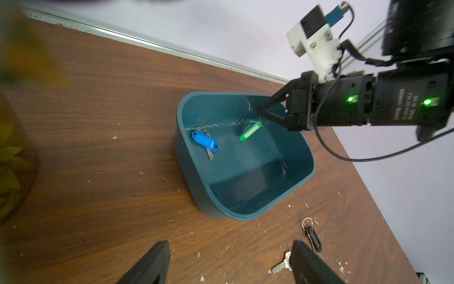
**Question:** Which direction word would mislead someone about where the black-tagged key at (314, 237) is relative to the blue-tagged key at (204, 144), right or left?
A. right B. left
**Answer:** B. left

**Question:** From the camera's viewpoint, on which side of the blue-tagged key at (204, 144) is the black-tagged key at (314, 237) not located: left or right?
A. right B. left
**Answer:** B. left

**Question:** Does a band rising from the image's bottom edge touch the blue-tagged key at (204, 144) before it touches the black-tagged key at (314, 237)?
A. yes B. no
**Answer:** B. no

